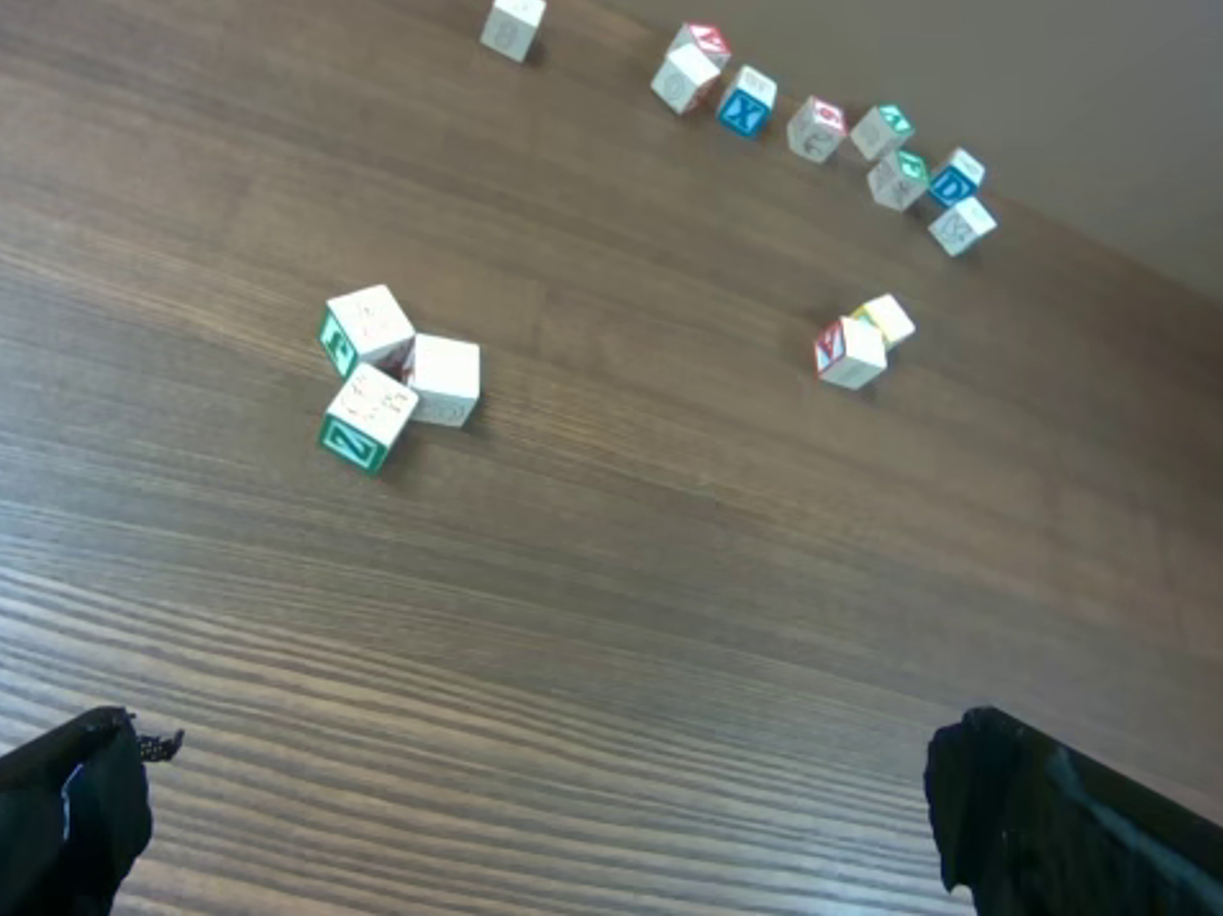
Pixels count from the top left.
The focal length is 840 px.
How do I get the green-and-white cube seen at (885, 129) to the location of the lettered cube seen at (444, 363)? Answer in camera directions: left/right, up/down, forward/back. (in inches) left: 11.9 inches / down: 8.2 inches / back: 10.1 inches
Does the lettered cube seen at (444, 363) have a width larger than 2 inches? no
